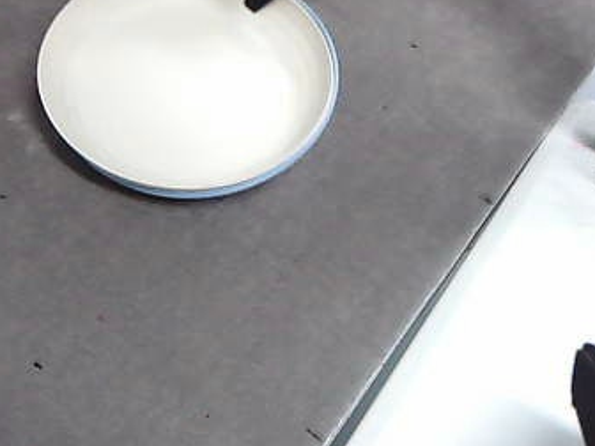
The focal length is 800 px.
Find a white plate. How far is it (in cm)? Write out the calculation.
Position in the image: (177, 71)
Edge pixels: (36, 79), (339, 79)
Span in the image = 339 - 36 = 303 px
Real span ≈ 21.4 cm
Distance = focal length × real span / span in the image = 800 × 21.4 / 303 = 56.5 cm
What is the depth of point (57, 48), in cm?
57.2
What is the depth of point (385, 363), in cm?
48.7
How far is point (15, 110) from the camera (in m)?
0.565
